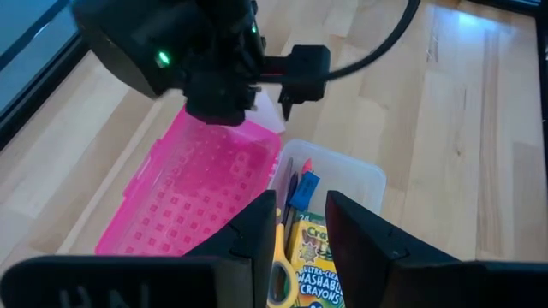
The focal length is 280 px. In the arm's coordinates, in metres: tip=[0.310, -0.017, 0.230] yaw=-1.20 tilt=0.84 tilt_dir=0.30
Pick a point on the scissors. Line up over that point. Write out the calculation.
Scissors: at (280, 264)
Where the gripper would land: (270, 268)
Gap right in the image ≈ 0.008 m
Gap up in the image ≈ -0.001 m
Image right, in the arm's axes = (cos(yaw), sin(yaw)) = (cos(-1.20), sin(-1.20)) = (0.362, -0.932)
Image up, in the arm's axes = (-sin(yaw), cos(yaw)) = (0.932, 0.362)
Move = gap right × image right + gap up × image up = 0.008 × (0.362, -0.932) + (-0.001) × (0.932, 0.362) = (0.002, -0.008) m
Target = tip + move = (0.310, -0.017) + (0.002, -0.008) = (0.312, -0.025) m
Distance to move = √(0.002² + (-0.008)²) = 0.008 m
Lined up already (within 0.02 m)? 0.008 < 0.02, so yes
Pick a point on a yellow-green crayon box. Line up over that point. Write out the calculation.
Yellow-green crayon box: at (320, 293)
Where the gripper would land: (270, 268)
Gap right in the image ≈ 0.048 m
Gap up in the image ≈ -0.028 m
Image right, in the arm's axes = (cos(yaw), sin(yaw)) = (cos(-1.20), sin(-1.20)) = (0.362, -0.932)
Image up, in the arm's axes = (-sin(yaw), cos(yaw)) = (0.932, 0.362)
Move = gap right × image right + gap up × image up = 0.048 × (0.362, -0.932) + (-0.028) × (0.932, 0.362) = (-0.009, -0.055) m
Target = tip + move = (0.310, -0.017) + (-0.009, -0.055) = (0.301, -0.072) m
Distance to move = √((-0.009)² + (-0.055)²) = 0.056 m
Lined up already (within 0.02 m)? 0.056 ≥ 0.02, so no
